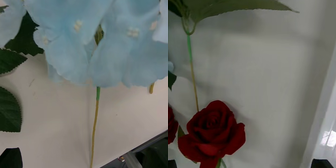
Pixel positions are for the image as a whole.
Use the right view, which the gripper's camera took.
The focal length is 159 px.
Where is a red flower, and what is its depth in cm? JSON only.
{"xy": [212, 136], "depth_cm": 21.2}
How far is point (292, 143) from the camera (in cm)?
24.3
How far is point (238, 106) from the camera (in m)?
0.248
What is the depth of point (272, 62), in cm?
21.3
